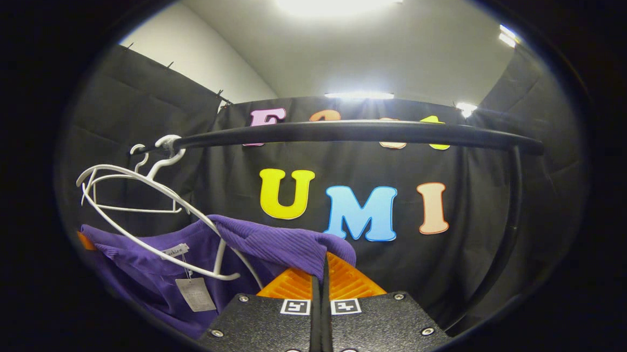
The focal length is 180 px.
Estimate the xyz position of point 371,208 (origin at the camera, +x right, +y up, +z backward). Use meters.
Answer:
(0.262, -0.168, -0.748)

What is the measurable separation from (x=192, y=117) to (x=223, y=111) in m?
0.29

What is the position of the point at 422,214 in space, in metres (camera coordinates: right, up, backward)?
(0.492, -0.201, -0.654)

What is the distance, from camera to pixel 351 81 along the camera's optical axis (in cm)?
239.1

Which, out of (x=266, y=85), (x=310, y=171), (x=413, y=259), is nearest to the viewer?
(x=413, y=259)

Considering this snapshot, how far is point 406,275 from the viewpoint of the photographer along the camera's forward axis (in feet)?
1.90

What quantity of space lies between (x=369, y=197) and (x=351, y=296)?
0.74 metres

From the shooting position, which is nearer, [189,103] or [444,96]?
[189,103]

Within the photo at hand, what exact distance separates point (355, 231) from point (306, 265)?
2.274 feet

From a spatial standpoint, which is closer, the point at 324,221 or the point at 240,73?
the point at 324,221

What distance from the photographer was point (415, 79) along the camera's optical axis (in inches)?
77.72

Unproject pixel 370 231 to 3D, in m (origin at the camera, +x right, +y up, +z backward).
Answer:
(0.252, -0.282, -0.709)

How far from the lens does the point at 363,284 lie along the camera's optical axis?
8.1 cm

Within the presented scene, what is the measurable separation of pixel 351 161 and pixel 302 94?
2.64 meters

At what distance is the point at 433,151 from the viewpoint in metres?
0.74

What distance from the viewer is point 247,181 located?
39.33 inches

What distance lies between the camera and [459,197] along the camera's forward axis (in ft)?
1.97

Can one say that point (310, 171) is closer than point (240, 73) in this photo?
Yes

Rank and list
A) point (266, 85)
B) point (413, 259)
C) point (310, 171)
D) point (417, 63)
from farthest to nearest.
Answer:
point (266, 85)
point (417, 63)
point (310, 171)
point (413, 259)

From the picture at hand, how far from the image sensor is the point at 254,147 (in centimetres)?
105.1

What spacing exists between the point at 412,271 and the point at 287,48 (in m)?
2.86

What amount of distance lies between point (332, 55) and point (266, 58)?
38.23 inches

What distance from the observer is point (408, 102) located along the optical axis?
914mm
